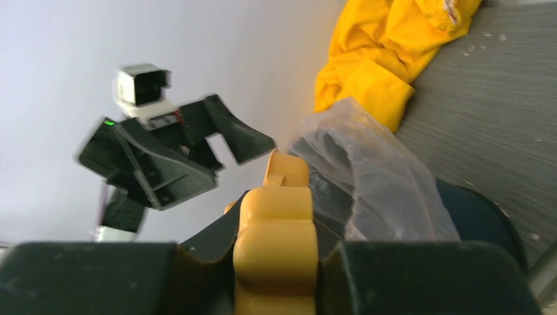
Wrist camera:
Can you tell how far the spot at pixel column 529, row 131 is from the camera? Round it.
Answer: about 38 cm
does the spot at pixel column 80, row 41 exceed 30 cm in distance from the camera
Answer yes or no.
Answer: yes
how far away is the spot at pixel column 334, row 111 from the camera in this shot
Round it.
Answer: about 34 cm
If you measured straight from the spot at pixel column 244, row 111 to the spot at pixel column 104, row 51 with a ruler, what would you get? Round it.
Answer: about 36 cm
